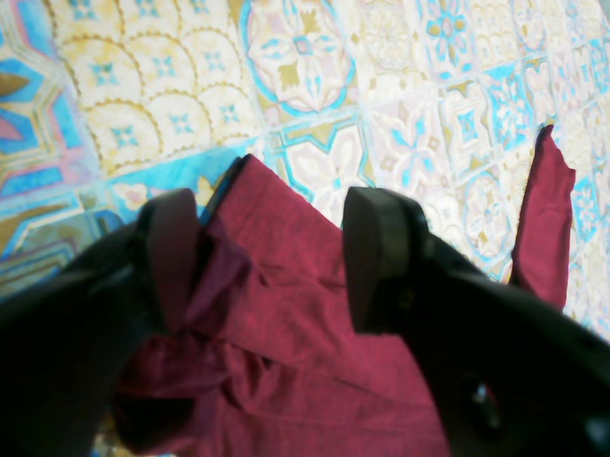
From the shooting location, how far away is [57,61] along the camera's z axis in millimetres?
140

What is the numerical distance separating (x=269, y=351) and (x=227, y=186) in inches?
3.67

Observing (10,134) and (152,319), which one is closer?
(152,319)

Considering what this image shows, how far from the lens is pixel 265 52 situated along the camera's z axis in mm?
204

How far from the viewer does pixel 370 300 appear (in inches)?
3.41

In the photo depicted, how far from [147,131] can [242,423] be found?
0.158 meters

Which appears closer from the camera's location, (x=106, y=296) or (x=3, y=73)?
(x=106, y=296)

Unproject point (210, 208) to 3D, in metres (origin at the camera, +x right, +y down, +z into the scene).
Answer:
(-0.050, -0.010, 0.179)

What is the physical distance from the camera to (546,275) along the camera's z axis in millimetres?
418

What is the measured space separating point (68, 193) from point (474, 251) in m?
0.323

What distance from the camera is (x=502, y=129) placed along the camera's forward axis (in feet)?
1.231

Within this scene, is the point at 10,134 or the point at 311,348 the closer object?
the point at 10,134

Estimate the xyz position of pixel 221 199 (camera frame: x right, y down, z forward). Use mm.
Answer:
(-45, -15, 181)

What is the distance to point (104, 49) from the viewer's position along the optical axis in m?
0.151

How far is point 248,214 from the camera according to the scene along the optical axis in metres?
0.188

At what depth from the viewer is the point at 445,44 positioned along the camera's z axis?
1.039 feet

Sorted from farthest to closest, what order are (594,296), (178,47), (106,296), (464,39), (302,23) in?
(594,296) > (464,39) > (302,23) > (178,47) > (106,296)

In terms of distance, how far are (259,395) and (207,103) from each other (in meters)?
0.160

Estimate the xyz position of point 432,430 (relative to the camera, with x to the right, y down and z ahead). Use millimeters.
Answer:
(97, 155, 268)

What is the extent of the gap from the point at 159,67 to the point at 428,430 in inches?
11.90

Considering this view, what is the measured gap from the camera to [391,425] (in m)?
0.246

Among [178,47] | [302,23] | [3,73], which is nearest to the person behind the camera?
[3,73]

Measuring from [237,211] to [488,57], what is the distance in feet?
1.066
